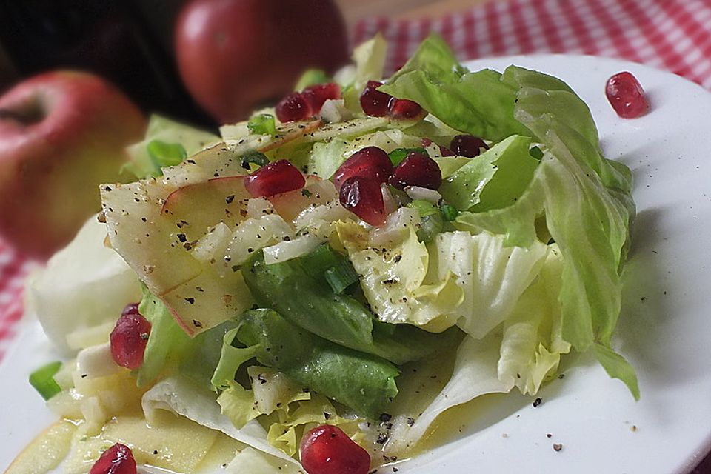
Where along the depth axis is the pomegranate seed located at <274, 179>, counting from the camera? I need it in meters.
0.222 meters.

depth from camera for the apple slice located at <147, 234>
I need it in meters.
0.212 meters.

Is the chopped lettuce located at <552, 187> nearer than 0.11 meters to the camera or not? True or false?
False.

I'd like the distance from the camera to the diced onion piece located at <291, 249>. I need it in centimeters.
21.1 centimeters.

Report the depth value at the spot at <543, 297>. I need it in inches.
8.2 inches.

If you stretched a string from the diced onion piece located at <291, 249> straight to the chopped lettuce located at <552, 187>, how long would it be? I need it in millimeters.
47 millimeters.

